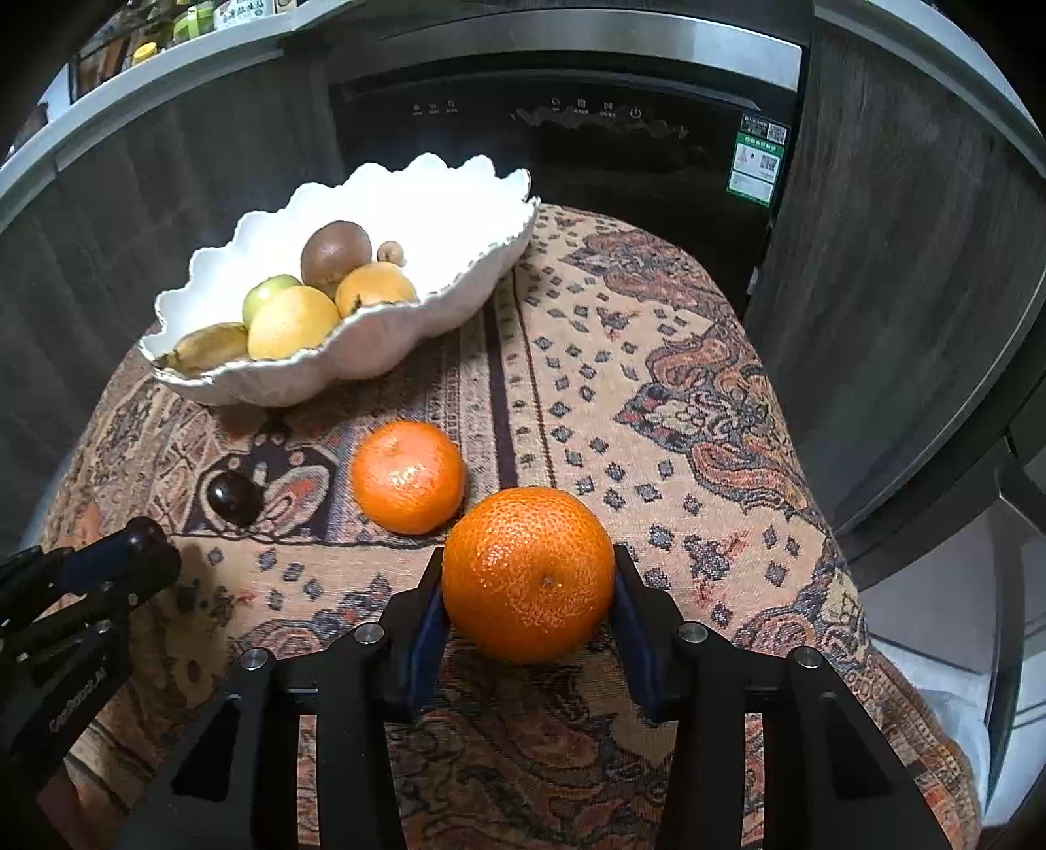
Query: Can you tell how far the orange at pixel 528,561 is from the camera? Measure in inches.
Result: Close to 3.5 inches.
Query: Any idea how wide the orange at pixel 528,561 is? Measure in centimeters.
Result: Probably around 4.2 centimeters.
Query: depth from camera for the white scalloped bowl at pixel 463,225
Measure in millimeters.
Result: Its depth is about 275 millimeters.
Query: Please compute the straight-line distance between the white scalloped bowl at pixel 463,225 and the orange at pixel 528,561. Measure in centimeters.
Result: About 27.6 centimeters.
